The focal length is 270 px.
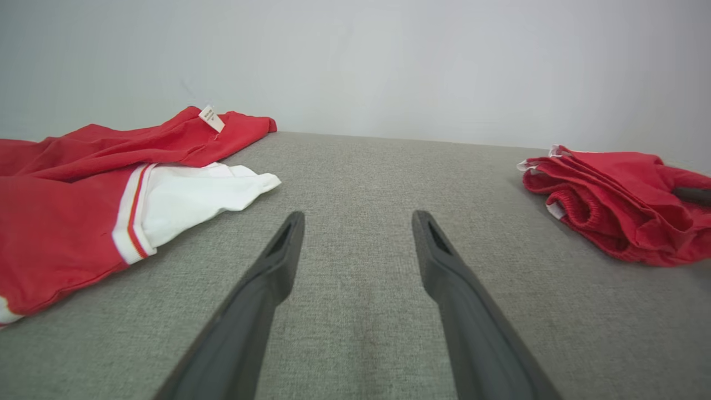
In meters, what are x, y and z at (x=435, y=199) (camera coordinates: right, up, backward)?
(0.080, -0.007, -0.259)

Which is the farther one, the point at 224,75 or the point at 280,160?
the point at 224,75

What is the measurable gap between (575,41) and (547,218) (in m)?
0.468

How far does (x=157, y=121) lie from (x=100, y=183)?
0.408 metres

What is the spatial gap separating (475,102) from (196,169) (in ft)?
1.718

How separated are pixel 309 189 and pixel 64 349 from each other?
0.189m

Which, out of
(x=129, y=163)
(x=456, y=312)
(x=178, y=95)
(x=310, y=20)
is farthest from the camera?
(x=178, y=95)

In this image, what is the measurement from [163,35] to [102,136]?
25.7 centimetres

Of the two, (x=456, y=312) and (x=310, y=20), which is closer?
(x=456, y=312)

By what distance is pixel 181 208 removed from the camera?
0.657 ft

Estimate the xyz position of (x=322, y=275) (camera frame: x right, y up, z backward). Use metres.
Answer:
(-0.020, -0.056, -0.181)

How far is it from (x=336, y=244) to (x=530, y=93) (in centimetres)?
56.7

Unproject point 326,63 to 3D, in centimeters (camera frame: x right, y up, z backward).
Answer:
(-4.7, 23.9, -50.0)

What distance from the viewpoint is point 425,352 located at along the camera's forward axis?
5.84 inches

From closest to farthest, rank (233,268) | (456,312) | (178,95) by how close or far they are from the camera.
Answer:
1. (456,312)
2. (233,268)
3. (178,95)

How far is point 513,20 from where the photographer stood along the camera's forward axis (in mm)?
476

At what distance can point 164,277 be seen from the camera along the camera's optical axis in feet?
0.568

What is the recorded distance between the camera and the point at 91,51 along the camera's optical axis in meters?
0.469

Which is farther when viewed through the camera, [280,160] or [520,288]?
[280,160]

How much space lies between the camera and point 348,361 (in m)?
0.142

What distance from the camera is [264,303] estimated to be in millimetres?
72

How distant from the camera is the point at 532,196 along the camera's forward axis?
28.1 centimetres

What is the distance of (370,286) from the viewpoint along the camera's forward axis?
177mm
